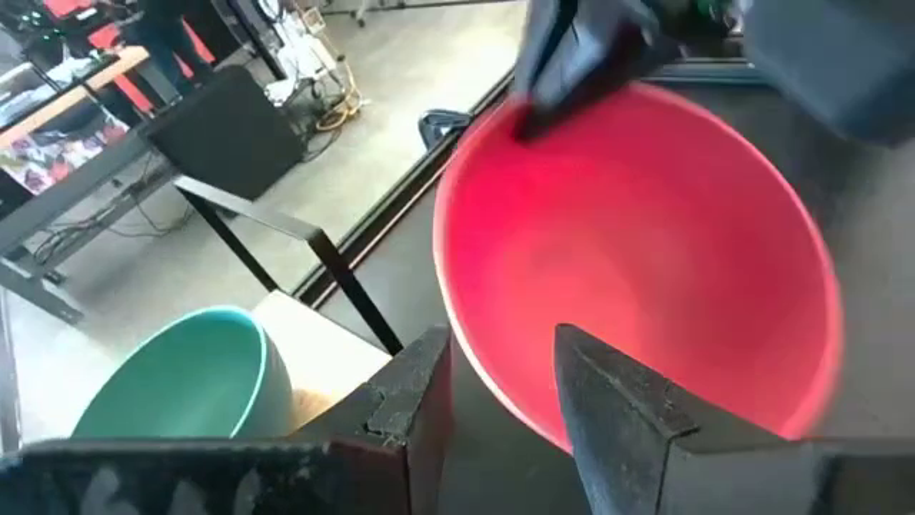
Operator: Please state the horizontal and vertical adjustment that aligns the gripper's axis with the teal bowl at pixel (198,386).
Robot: left 8.2 in, down 6.0 in
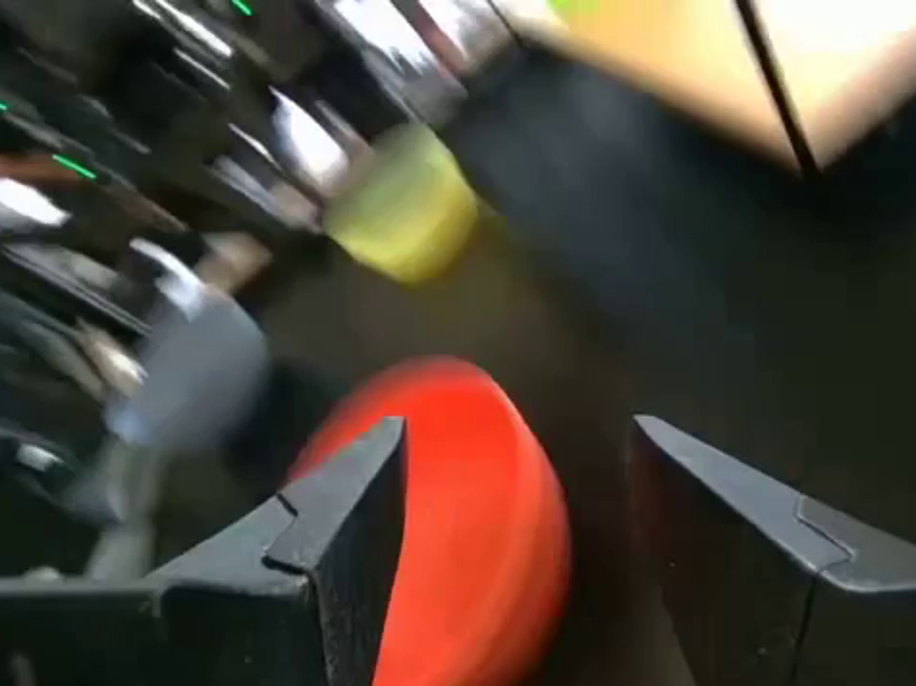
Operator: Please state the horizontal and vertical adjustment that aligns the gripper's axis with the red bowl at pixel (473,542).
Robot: left 0.5 in, down 5.8 in
